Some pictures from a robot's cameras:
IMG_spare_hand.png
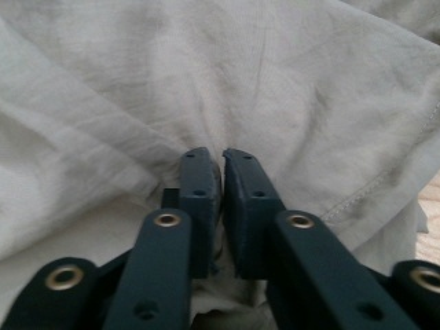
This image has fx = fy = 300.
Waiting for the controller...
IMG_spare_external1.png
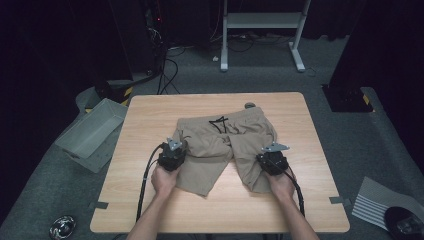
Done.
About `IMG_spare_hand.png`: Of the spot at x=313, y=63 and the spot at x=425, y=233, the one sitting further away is the spot at x=313, y=63.
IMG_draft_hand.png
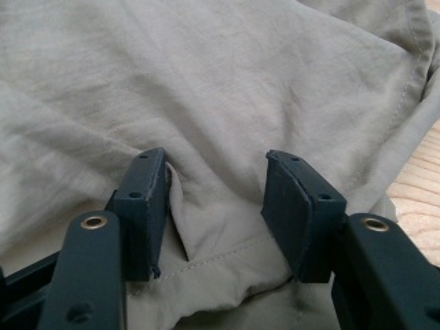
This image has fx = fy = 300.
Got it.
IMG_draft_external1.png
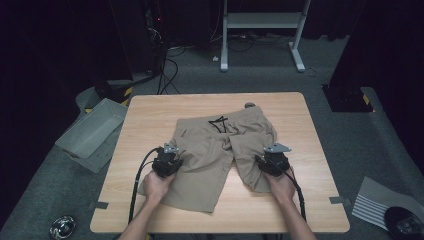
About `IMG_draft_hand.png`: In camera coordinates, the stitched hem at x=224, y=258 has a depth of ten centimetres.
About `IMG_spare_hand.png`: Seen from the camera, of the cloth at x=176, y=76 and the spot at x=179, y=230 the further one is the cloth at x=176, y=76.
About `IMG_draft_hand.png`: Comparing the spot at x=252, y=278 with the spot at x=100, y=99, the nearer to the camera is the spot at x=252, y=278.
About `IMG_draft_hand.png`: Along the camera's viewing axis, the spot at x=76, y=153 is ten centimetres out.
